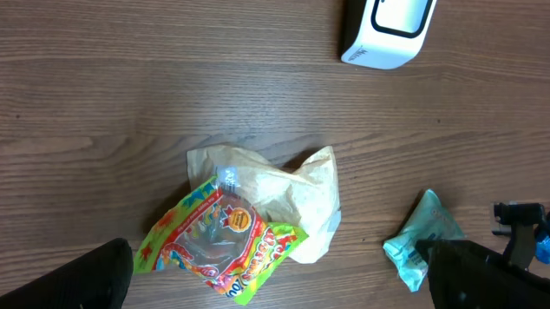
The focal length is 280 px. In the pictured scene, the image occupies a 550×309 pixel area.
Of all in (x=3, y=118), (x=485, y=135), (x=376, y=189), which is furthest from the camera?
(x=485, y=135)

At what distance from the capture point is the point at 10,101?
0.986ft

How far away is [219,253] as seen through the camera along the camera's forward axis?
0.30 meters

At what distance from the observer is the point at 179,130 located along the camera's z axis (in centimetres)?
34.3

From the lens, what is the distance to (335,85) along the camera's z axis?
0.39 meters

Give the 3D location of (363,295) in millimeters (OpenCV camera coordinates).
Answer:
(133, 210, 416)

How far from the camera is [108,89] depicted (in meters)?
0.32

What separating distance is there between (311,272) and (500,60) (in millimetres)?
456

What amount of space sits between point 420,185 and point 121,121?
42.3 cm

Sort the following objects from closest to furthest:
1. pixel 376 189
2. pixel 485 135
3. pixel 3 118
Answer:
pixel 3 118
pixel 376 189
pixel 485 135

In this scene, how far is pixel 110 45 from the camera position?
1.053ft

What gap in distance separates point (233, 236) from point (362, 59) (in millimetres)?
277

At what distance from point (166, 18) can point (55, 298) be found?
34.1 centimetres

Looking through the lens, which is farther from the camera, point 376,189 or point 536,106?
point 536,106

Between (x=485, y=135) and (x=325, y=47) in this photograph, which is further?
(x=485, y=135)

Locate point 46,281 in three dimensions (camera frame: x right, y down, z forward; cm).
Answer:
(-5.5, 3.0, 6.7)

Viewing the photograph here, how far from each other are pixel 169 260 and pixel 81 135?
17.3 cm

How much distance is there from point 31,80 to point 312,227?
35.5 cm

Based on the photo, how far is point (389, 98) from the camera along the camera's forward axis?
1.344ft

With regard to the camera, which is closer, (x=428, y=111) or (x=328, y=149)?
(x=328, y=149)

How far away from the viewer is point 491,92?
454mm

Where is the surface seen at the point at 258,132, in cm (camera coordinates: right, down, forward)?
(-2.2, -2.9, 36.6)

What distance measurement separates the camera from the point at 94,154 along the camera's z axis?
322 mm
